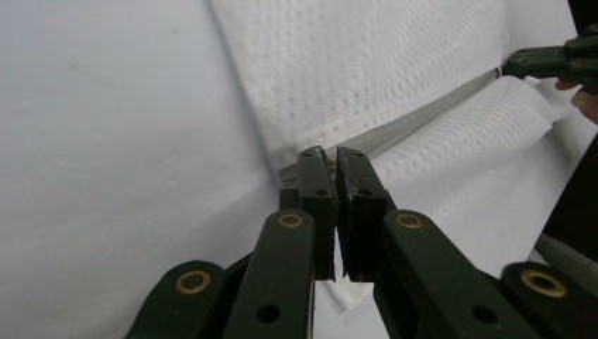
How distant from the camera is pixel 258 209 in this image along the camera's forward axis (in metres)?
0.13

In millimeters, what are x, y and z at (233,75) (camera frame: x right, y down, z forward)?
(-28, -40, 131)

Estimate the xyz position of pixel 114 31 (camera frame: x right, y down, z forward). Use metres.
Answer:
(-0.065, -0.049, 0.108)

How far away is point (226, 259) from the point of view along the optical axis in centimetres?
12.2

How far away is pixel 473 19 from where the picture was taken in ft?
0.83

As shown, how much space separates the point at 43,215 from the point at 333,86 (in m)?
0.13

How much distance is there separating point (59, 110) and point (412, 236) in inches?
4.38

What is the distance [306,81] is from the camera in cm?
14.8

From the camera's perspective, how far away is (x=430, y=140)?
0.19 meters

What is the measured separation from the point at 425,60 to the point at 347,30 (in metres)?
0.07

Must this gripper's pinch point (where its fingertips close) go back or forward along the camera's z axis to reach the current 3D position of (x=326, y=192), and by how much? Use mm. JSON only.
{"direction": "back", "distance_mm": 27}

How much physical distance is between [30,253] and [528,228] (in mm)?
357

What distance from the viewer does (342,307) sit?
0.15 m

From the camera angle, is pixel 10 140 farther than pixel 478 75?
No

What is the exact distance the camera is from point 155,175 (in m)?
0.11

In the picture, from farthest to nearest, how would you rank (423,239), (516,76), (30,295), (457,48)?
(516,76) > (457,48) > (30,295) > (423,239)

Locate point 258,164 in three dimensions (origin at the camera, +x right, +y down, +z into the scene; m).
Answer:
(-0.018, -0.002, 0.134)

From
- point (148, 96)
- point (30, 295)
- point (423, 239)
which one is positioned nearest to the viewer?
point (423, 239)

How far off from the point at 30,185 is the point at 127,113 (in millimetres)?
36

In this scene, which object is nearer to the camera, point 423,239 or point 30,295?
point 423,239

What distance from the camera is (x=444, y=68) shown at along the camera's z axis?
0.728ft

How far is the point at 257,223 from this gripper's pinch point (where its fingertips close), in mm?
36

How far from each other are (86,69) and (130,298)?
7.9 centimetres

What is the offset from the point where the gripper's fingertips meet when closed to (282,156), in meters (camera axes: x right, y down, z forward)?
(-0.016, -0.013, 0.016)

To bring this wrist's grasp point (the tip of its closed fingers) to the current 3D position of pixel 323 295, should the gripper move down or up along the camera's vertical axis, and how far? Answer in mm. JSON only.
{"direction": "down", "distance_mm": 53}

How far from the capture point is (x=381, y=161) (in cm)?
16.7

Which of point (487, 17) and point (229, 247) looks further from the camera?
point (487, 17)
